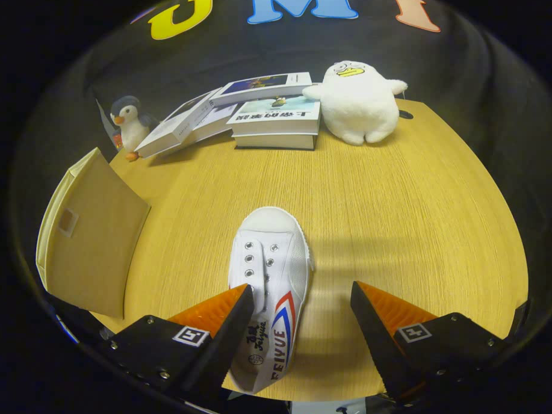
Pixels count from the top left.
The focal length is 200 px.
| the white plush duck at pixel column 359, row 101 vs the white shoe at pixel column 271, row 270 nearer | the white shoe |
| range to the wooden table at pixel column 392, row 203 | 0.24 m |
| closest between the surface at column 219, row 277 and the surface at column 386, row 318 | the surface at column 386, row 318 |
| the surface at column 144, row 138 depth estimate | 0.46 m |
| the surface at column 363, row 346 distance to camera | 0.14 m |
